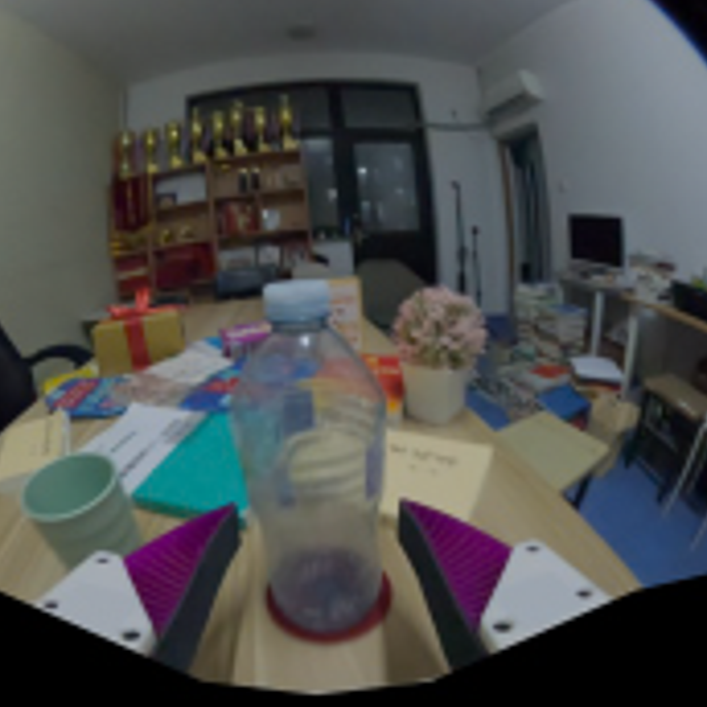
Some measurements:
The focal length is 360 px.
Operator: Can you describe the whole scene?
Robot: A clear bottle with a pale blue cap stands on a red round base on a wooden table, between the two fingers of a gripper. Around it are a green cup, papers, a teal folder or book, a gold box with a red ribbon and a pot of pink flowers. Behind the table are shelves topped with gold trophies, a dark-framed glass door, and a side desk with a monitor near piles of books and papers.
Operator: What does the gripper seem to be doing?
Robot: Reaching for a plastic bottle
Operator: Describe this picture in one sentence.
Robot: A gripper with purple pads is positioned around a clear plastic bottle on a cluttered wooden table in an office-like room.
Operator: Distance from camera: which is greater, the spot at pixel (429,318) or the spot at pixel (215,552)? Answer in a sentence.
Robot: When the spot at pixel (429,318) and the spot at pixel (215,552) are compared by camera distance, the farther is the spot at pixel (429,318).
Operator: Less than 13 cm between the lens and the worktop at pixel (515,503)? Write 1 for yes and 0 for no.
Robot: 0
